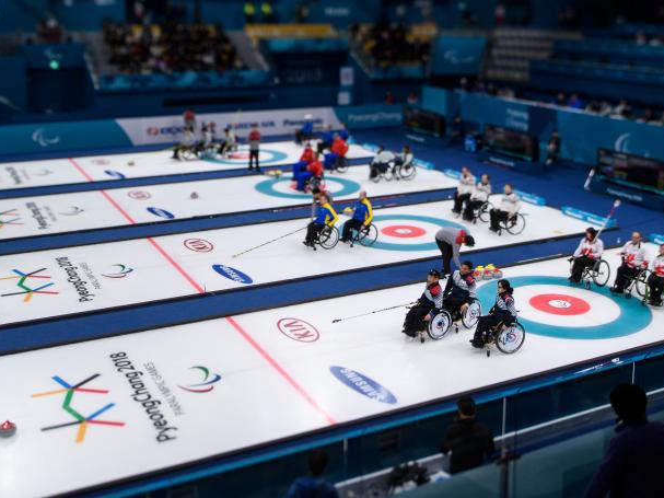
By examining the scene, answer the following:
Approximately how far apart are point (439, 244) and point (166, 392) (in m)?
7.61

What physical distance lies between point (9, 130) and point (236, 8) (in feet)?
61.4

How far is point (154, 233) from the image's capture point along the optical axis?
20481 millimetres

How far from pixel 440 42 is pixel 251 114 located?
1660 cm

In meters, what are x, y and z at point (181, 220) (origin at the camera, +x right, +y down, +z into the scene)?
(-4.31, -0.81, 21.80)

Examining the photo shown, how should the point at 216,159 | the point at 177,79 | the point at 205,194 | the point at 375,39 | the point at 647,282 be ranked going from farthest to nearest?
the point at 375,39
the point at 177,79
the point at 216,159
the point at 205,194
the point at 647,282

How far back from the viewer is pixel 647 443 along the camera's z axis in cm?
602

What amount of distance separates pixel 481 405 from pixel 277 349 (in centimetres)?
456

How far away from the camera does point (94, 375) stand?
489 inches

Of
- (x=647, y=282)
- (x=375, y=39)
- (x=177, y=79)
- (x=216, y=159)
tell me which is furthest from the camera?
(x=375, y=39)

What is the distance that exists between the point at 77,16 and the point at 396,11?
66.6 feet

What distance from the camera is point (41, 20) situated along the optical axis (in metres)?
40.2

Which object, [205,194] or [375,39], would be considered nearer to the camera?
[205,194]

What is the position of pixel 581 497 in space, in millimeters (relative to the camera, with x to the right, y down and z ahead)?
(2527, 2516, 7666)

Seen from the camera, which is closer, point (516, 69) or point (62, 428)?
point (62, 428)

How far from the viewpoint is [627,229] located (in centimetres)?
2162

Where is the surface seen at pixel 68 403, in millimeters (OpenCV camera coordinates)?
(-3976, 2327, 11530)

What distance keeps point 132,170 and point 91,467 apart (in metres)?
19.6

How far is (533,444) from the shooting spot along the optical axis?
7.87 metres

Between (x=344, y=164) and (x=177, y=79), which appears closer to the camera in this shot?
(x=344, y=164)

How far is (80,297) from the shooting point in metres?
15.9

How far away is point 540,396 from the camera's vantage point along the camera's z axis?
32.3ft

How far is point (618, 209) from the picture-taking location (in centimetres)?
2383
